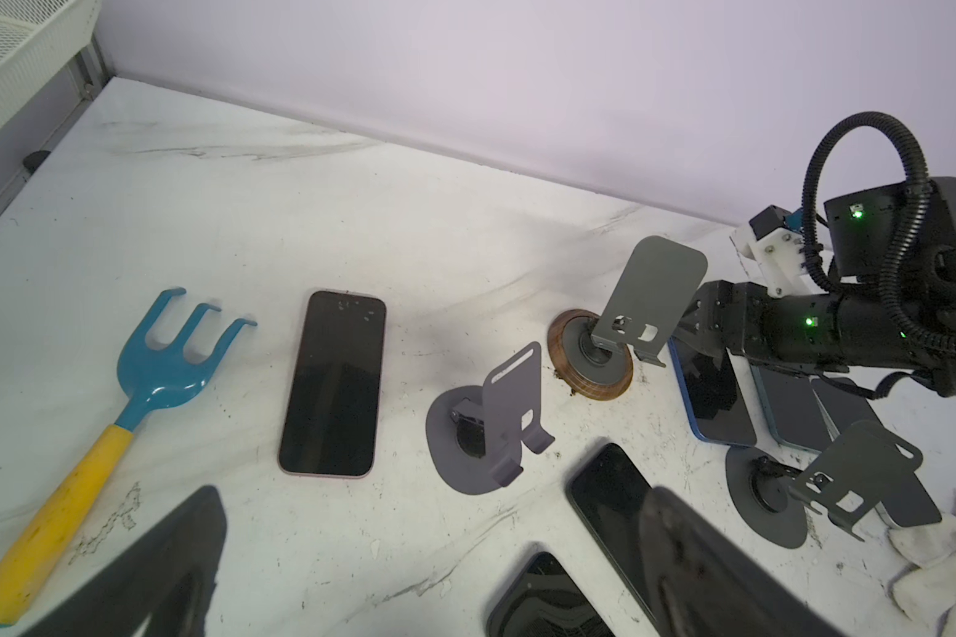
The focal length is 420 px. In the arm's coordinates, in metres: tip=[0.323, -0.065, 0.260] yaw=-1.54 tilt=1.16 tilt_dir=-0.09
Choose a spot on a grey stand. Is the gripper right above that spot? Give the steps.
Grey stand: pixel (652, 289)
Spot straight below the gripper: (347, 590)
Gap right in the image ≈ 0.223 m
Gap up in the image ≈ 0.192 m
Image right, in the arm's axes = (cos(yaw), sin(yaw)) = (cos(-1.54), sin(-1.54)) = (0.031, -1.000)
Image up, in the arm's axes = (-sin(yaw), cos(yaw)) = (1.000, 0.031)
Move = gap right × image right + gap up × image up = 0.223 × (0.031, -1.000) + 0.192 × (1.000, 0.031) = (0.199, -0.217) m
Goal = tip + move = (0.323, -0.065) + (0.199, -0.217) = (0.522, -0.282) m
Length of the move = √(0.199² + (-0.217)²) = 0.294 m
Lined up (within 0.02 m)? 0.294 ≥ 0.02, so no
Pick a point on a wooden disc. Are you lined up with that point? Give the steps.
Wooden disc: pixel (595, 394)
Spot straight below the gripper: (347, 590)
Gap right in the image ≈ 0.217 m
Gap up in the image ≈ 0.146 m
Image right, in the arm's axes = (cos(yaw), sin(yaw)) = (cos(-1.54), sin(-1.54)) = (0.031, -1.000)
Image up, in the arm's axes = (-sin(yaw), cos(yaw)) = (1.000, 0.031)
Move = gap right × image right + gap up × image up = 0.217 × (0.031, -1.000) + 0.146 × (1.000, 0.031) = (0.153, -0.212) m
Goal = tip + move = (0.323, -0.065) + (0.153, -0.212) = (0.476, -0.277) m
Length of the move = √(0.153² + (-0.212)²) = 0.261 m
Lined up (within 0.02 m)? 0.261 ≥ 0.02, so no
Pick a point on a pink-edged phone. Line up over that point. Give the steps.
Pink-edged phone: pixel (335, 380)
Spot straight below the gripper: (347, 590)
Gap right in the image ≈ -0.029 m
Gap up in the image ≈ 0.132 m
Image right, in the arm's axes = (cos(yaw), sin(yaw)) = (cos(-1.54), sin(-1.54)) = (0.031, -1.000)
Image up, in the arm's axes = (-sin(yaw), cos(yaw)) = (1.000, 0.031)
Move = gap right × image right + gap up × image up = -0.029 × (0.031, -1.000) + 0.132 × (1.000, 0.031) = (0.131, 0.033) m
Goal = tip + move = (0.323, -0.065) + (0.131, 0.033) = (0.454, -0.032) m
Length of the move = √(0.131² + 0.033²) = 0.135 m
Lined up already (within 0.02 m)? 0.135 ≥ 0.02, so no
